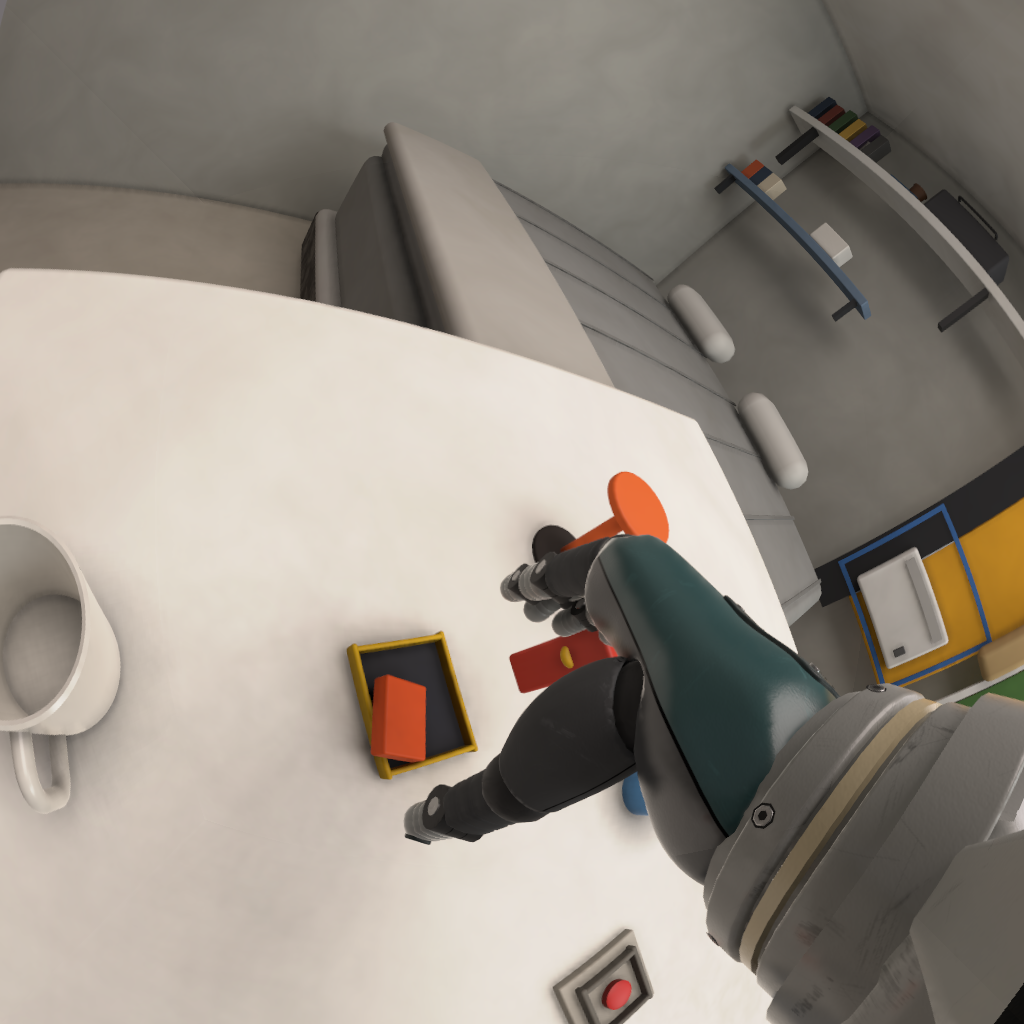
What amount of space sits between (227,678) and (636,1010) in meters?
0.442

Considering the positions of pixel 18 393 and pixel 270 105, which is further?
pixel 270 105

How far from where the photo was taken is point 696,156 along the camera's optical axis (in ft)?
6.183

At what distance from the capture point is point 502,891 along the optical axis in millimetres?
252

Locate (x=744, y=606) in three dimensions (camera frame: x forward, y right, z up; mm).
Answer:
(691, 394, -160)

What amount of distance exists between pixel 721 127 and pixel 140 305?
111.67 inches

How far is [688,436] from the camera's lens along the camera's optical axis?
0.879 meters

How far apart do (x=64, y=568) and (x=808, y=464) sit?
2761 millimetres

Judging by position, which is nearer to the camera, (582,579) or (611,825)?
(582,579)

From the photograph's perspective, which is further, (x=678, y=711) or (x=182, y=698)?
(x=182, y=698)

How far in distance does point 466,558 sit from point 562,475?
19.3 centimetres

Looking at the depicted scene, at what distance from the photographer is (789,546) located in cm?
145.2

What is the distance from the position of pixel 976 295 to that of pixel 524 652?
236.5cm

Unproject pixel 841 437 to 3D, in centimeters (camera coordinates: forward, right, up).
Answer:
(200.1, 179.1, 40.5)

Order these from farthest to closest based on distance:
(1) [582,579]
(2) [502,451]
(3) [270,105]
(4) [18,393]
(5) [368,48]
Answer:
(3) [270,105]
(5) [368,48]
(2) [502,451]
(4) [18,393]
(1) [582,579]

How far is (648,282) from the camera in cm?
206.8

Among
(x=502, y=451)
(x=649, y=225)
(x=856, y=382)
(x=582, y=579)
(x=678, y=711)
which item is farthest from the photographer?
(x=649, y=225)

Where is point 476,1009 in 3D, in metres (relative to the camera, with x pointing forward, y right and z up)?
(0.183, -0.025, -0.355)

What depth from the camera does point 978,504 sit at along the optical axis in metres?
1.287

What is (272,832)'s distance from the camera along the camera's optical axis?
0.637 feet

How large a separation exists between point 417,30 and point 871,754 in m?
2.207

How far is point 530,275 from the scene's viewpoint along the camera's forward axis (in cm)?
94.9

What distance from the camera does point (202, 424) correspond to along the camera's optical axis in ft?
0.933
